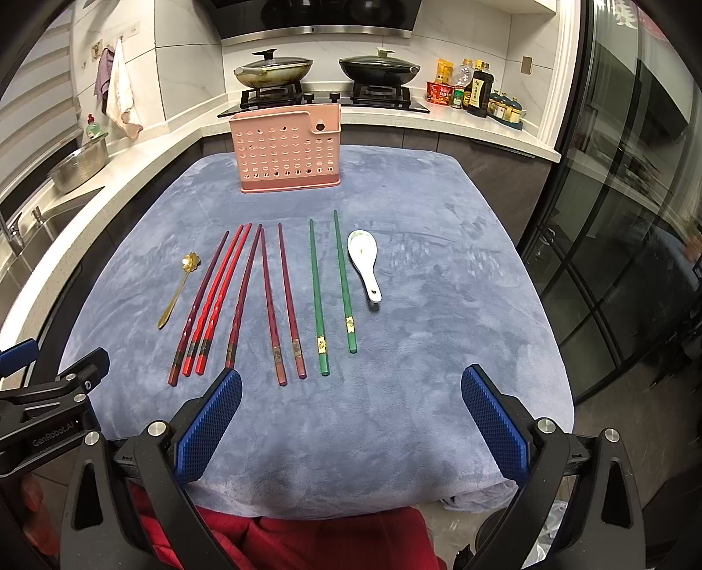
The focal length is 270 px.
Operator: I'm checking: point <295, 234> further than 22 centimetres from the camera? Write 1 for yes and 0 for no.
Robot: 1
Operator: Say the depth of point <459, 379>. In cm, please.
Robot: approximately 24.0 centimetres
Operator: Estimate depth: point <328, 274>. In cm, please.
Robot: approximately 32.5 centimetres
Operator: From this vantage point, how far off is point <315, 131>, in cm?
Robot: approximately 38.2 centimetres
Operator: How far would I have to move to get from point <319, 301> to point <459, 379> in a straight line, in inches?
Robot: approximately 6.6 inches
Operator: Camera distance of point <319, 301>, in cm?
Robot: approximately 29.6 centimetres
